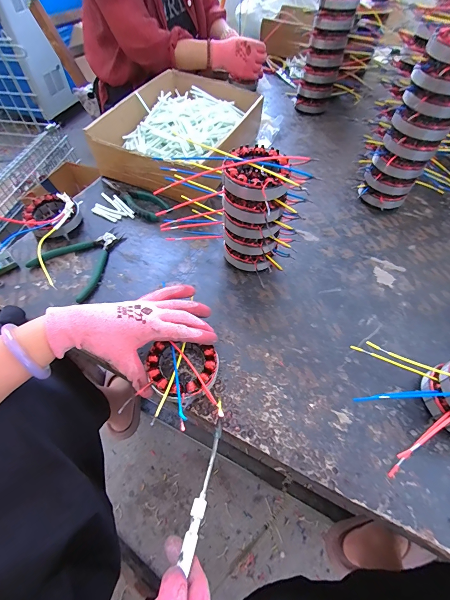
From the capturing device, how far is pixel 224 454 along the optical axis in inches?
26.79

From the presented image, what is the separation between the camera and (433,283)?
46.8 centimetres

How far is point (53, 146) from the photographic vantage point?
112.5 cm

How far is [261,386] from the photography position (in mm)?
367

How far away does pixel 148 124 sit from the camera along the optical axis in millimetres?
612

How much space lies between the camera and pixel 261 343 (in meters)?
0.403

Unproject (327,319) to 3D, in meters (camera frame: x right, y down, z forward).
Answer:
(0.152, 0.029, 0.429)

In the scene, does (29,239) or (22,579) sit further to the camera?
(29,239)

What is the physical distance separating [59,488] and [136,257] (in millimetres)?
328

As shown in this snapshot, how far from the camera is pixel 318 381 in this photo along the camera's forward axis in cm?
37.4

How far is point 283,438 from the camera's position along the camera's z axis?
334 millimetres

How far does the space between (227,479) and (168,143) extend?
84.0 cm

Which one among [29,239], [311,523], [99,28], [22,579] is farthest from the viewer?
[99,28]

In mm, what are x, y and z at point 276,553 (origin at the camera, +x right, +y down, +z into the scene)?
(124, 608, 697)

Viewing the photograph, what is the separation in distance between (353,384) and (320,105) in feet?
2.462

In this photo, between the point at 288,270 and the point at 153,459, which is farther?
the point at 153,459

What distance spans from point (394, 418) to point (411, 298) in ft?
0.649

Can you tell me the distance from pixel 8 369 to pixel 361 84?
1091mm

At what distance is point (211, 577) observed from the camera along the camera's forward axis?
663 millimetres

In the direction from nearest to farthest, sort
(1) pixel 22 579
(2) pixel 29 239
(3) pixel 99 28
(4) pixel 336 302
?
(1) pixel 22 579 < (4) pixel 336 302 < (2) pixel 29 239 < (3) pixel 99 28

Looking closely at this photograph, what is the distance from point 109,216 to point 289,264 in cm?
33.5

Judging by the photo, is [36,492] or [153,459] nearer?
[36,492]

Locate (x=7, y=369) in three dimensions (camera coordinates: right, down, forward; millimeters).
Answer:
(-218, 70, 291)
